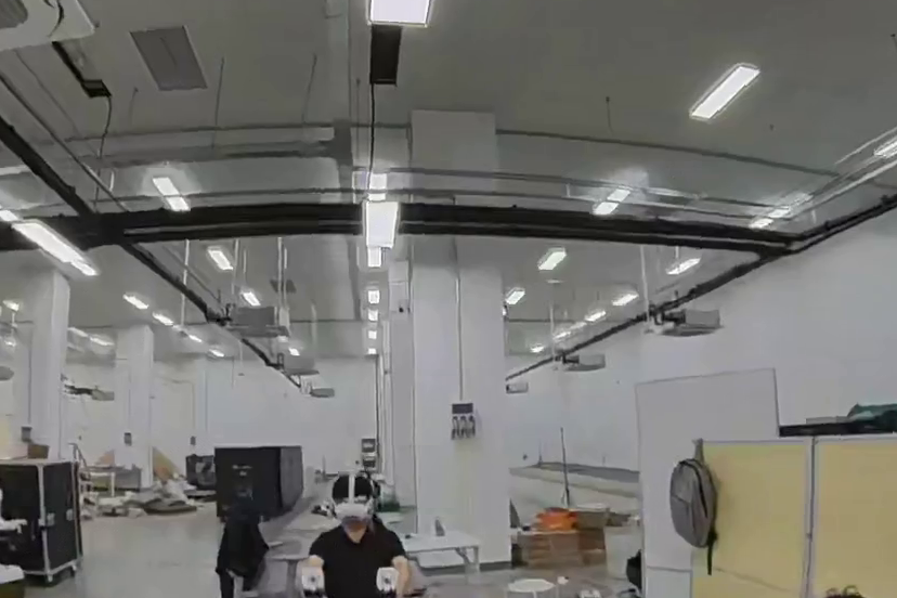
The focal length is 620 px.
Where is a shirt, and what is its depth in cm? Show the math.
Pixel: (346, 558)
Edges: (325, 580), (403, 551)
Size in the image = √((403 − 325)² + (580 − 551)²) = 83 px
Physical size ≈ 42.4 cm
Distance = focal length × physical size / size in the image = 620 × 42.4 / 83 = 316.7 cm
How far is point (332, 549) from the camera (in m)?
2.97
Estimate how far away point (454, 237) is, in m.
6.54
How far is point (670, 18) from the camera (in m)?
5.00
